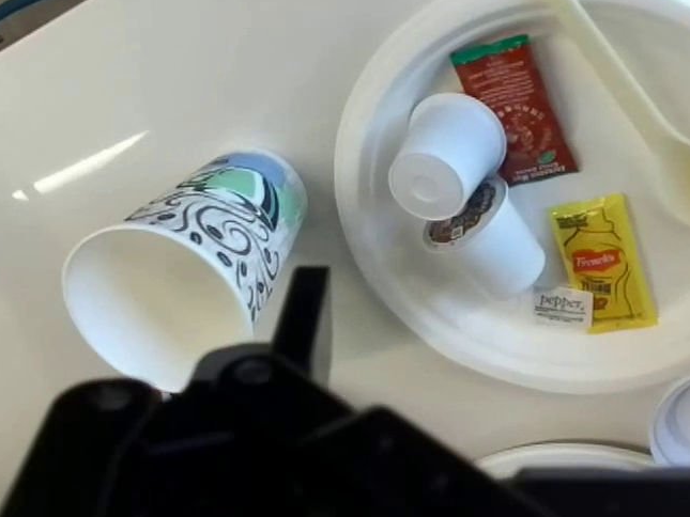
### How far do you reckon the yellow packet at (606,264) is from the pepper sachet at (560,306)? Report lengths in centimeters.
Close to 4 centimeters.

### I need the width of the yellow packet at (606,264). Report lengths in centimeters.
It's about 4 centimeters across.

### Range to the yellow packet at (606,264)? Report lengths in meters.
Maybe 0.40 meters.

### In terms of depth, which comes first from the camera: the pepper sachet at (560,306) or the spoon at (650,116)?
The spoon is the nearer one.

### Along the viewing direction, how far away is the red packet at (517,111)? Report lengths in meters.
About 0.37 meters from the camera.

